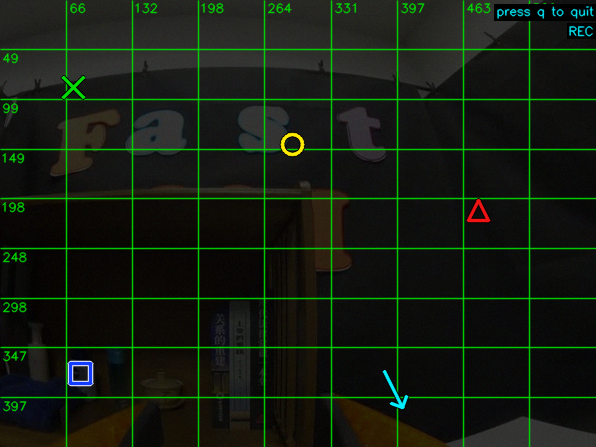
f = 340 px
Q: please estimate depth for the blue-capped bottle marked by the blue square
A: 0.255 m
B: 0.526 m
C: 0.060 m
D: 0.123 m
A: B: 0.526 m
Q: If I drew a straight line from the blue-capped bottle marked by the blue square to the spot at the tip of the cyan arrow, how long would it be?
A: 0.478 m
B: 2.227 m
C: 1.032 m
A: C: 1.032 m
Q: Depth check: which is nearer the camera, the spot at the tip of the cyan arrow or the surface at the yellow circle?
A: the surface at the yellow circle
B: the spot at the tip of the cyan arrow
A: B: the spot at the tip of the cyan arrow
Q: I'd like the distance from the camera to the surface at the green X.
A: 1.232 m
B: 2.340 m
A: A: 1.232 m
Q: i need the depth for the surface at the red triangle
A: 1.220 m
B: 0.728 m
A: A: 1.220 m
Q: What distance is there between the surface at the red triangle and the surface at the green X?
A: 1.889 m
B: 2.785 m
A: A: 1.889 m
